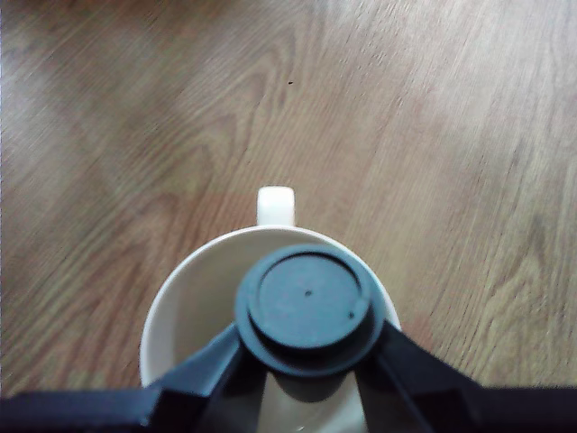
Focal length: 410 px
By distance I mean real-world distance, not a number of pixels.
Input: Between point (x=470, y=169) and point (x=313, y=341), what's the distance? A rough figure will do. Reply in plain English.
Output: distance from point (x=470, y=169) to point (x=313, y=341) is roughly 21 cm
Input: The coffee capsule @ (x=309, y=307) is how far from the camera? A rough figure will do. Reply in plain English.
Output: The range from the camera to the coffee capsule @ (x=309, y=307) is 8 cm.
Input: checking depth order, point (x=249, y=367) or point (x=562, y=176) nearer the camera? Reply in plain English.
Output: Out of point (x=249, y=367) and point (x=562, y=176), closest to the camera is point (x=249, y=367).
Input: Estimate the distance between the camera and point (x=196, y=179). A rough figure will do. Reply in plain English.
Output: The camera sees point (x=196, y=179) at a depth of 24 cm.
Input: Tell me how far into the scene point (x=313, y=341) sits, measured from the camera. A rough figure will do. Reply in plain English.
Output: Point (x=313, y=341) is at a depth of 8 cm.
Input: I'd like the distance from the camera to point (x=118, y=216). A rough figure will do. Reply in plain English.
Output: The camera depth at point (x=118, y=216) is 23 cm.
Input: How far off is point (x=154, y=59) from whoever took this picture? A rough figure will do. Reply in plain English.
Output: The camera depth at point (x=154, y=59) is 28 cm.
